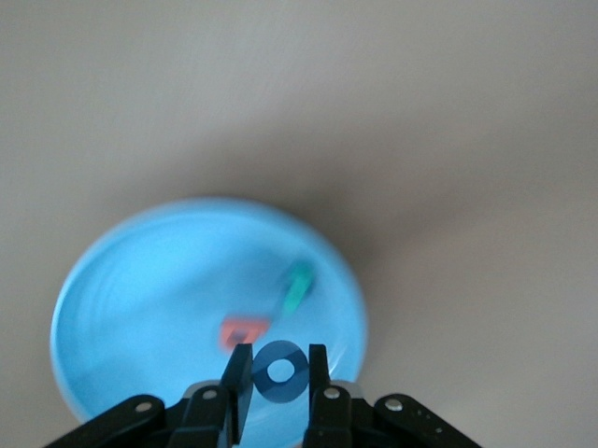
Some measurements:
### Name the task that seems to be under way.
Moving small pieces into or out of a dish

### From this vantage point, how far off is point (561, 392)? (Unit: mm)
318 millimeters

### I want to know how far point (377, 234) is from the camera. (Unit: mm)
254 millimeters

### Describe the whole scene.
A black two-fingered gripper holds a dark blue ring over a round, light blue dish on a plain greyish-beige surface. A blurry red piece and a blurry green piece lie in the dish. The surface around the dish is otherwise bare, with a soft shadow beside it.

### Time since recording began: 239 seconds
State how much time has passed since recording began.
239 seconds

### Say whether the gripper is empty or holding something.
Holding something

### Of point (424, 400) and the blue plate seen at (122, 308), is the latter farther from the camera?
Nope

